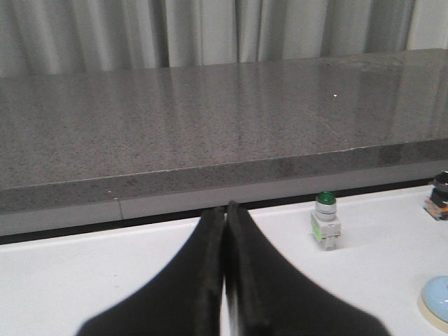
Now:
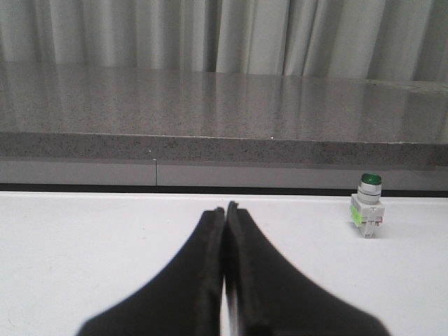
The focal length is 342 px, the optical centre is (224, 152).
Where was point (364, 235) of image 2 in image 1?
[326, 248]
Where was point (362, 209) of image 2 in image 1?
[321, 227]
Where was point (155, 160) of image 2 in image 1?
[116, 199]
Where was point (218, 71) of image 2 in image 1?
[172, 65]
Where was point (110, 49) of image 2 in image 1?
[53, 56]
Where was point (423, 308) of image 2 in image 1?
hidden
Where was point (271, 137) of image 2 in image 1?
[230, 160]
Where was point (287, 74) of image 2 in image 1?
[242, 60]
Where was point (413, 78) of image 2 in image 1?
[364, 49]
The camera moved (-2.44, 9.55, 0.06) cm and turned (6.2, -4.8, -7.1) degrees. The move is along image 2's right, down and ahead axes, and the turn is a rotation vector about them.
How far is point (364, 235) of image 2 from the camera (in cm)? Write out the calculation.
Match in image 1: (326, 248)
Lens distortion: small
Corrected for the turn = (326, 248) rotated by (-6.2, 4.8, 7.1) degrees = (347, 307)
Parallax in y = 307 − 235 = 72 px
Pixels from centre = 307 − 152 = 155 px
Depth = (focal length × move down − pixels from centre × move ahead) ÷ parallax = (342 × 9.55 − 155 × 0.06) ÷ 72 = (3266.1 − 9.3) ÷ 72 = 3256.8 ÷ 72 = 45.2 cm
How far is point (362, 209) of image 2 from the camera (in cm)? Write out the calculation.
Match in image 1: (321, 227)
Lens distortion: small
Corrected for the turn = (321, 227) rotated by (-6.2, 4.8, 7.1) degrees = (343, 284)
Parallax in y = 284 − 209 = 75 px
Pixels from centre = 284 − 152 = 132 px
Depth = (focal length × move down − pixels from centre × move ahead) ÷ parallax = (342 × 9.55 − 132 × 0.06) ÷ 75 = (3266.1 − 7.92) ÷ 75 = 3258.18 ÷ 75 = 43.4 cm
